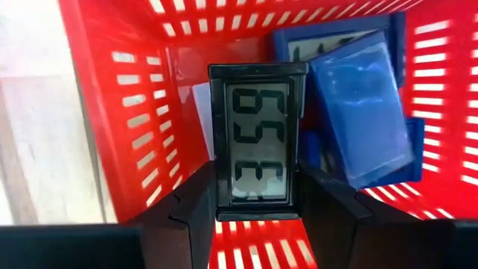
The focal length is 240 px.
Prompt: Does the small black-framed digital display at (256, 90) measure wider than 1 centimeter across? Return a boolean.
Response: True

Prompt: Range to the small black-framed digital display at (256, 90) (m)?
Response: 0.088 meters, roughly.

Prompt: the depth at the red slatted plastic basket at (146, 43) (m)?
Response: It's about 0.096 meters away.

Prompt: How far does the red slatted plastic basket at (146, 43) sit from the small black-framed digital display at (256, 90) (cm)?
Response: 4.8 centimeters or so.

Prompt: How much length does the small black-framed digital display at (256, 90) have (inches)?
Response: Looks like 2.4 inches.

